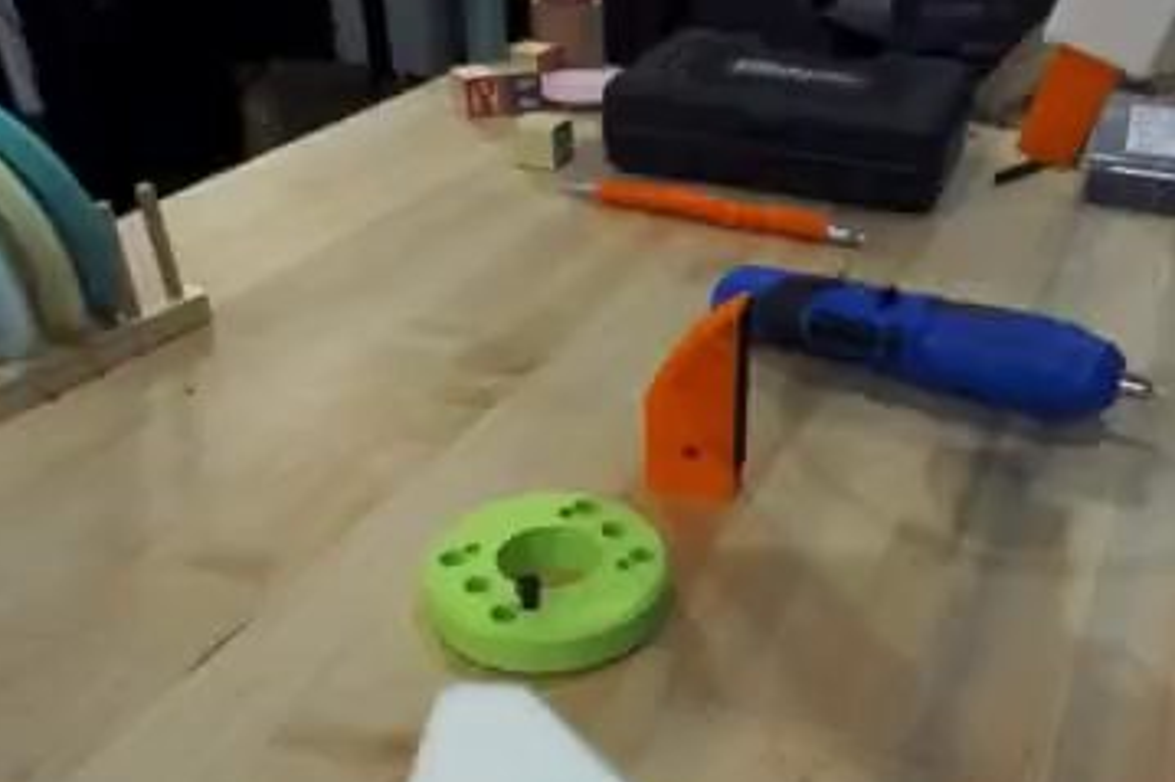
[request] What size is the blue screwdriver located at x=1016, y=361 along its longest edge (millimeters)?
[reply] 224
[request] How far away does the blue screwdriver located at x=1016, y=361 sit from the point where this was shot (millimeters)?
[reply] 551
[request] Teleop here, how wide is the blue screwdriver located at x=1016, y=361 so I can set the jaws (millimeters)?
[reply] 42
[request] Estimate the true distance between the blue screwdriver located at x=1016, y=361 and the black case located at x=741, y=116. (Unit: millimeters)
[reply] 324
